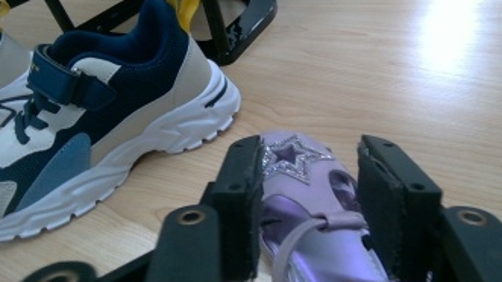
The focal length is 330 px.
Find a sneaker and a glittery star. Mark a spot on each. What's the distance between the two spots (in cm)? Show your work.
Sneaker: at (135, 97), depth ~ 22.5 cm
Glittery star: at (288, 156), depth ~ 18.8 cm
Difference in the image plane ~ 11.1 cm
Depth difference = 22.5 - 18.8 = 3.7 cm
Total distance = sqrt(difference in the image plane**2 + depth difference**2) = sqrt(11.1**2 + 3.7**2) = 11.7 cm
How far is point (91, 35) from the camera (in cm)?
24.5
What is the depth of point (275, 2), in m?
0.45
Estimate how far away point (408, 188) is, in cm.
7.1
